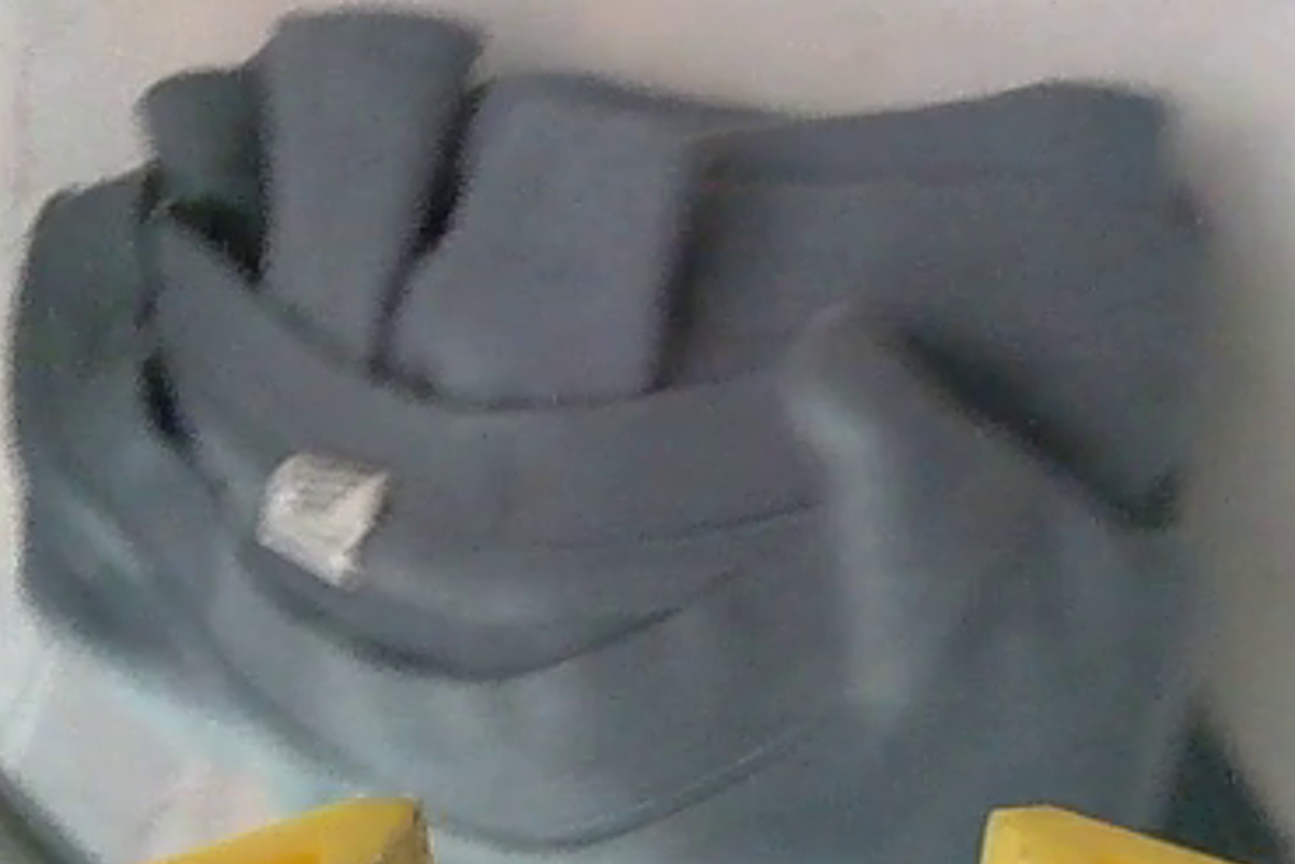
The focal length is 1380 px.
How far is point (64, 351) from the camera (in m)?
0.28
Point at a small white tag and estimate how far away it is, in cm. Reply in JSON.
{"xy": [323, 501], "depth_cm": 23.1}
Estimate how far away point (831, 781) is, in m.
0.17
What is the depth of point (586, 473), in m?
0.20
